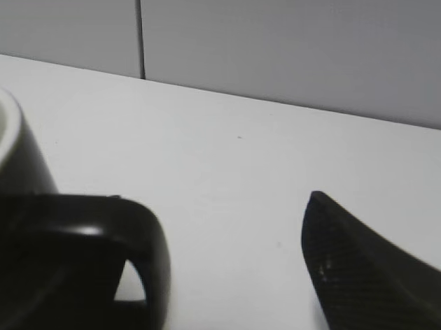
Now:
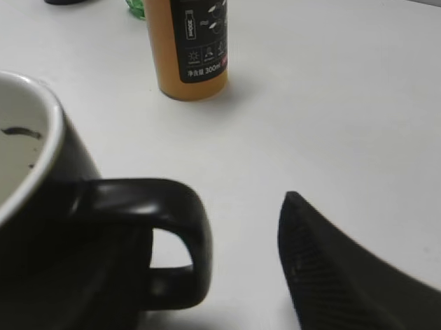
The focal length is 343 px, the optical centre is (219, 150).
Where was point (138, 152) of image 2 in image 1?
out of view
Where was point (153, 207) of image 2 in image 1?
moved
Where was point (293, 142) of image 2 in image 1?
out of view
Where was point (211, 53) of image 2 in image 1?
out of view
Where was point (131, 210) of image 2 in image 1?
on the gripper
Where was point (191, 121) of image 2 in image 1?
out of view
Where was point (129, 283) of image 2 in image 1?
on the gripper
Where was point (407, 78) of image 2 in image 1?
out of view
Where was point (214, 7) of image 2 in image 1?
out of view
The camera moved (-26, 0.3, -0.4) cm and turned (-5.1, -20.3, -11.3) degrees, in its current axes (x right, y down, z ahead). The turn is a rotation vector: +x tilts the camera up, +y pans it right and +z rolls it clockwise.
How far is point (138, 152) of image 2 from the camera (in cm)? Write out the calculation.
Same point in image 1: out of view, so can't triangulate
Depth by eye ≈ 19.8 cm
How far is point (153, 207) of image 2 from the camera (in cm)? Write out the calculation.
Same point in image 1: it moved, so can't triangulate
Depth by eye ≈ 8.6 cm
